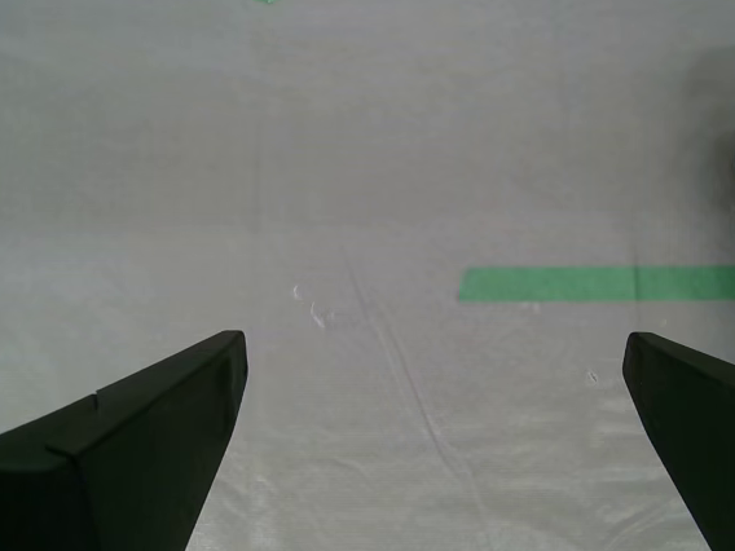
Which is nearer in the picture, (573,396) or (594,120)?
(573,396)

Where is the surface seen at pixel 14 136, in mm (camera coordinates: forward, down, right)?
(302, -82, -207)

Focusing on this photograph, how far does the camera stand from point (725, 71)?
280mm

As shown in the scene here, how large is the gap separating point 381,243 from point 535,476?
14.5 cm

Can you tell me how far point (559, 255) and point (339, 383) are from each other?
13.7 centimetres

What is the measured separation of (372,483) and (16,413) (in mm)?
194

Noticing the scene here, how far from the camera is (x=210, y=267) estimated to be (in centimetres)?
28.2

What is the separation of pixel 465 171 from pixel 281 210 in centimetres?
10.5

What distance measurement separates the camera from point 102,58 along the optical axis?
1.003 feet

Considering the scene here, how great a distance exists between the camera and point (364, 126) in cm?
28.9

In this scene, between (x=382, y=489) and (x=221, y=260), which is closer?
(x=382, y=489)

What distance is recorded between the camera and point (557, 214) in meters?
0.274

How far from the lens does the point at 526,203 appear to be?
0.906 feet

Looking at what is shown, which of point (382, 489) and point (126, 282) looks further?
point (126, 282)

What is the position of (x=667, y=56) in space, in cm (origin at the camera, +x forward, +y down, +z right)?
(28.4, -12.8, 17.4)

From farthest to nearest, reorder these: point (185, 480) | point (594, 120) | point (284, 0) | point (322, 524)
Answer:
point (284, 0) → point (594, 120) → point (322, 524) → point (185, 480)

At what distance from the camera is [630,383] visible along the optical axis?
102 millimetres

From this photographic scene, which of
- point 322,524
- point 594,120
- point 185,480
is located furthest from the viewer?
point 594,120

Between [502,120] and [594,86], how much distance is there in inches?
2.28

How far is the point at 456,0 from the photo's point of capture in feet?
0.973

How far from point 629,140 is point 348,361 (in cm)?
20.0

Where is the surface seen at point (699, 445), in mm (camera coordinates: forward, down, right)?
(81, 28, 55)

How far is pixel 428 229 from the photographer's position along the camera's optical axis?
0.277m
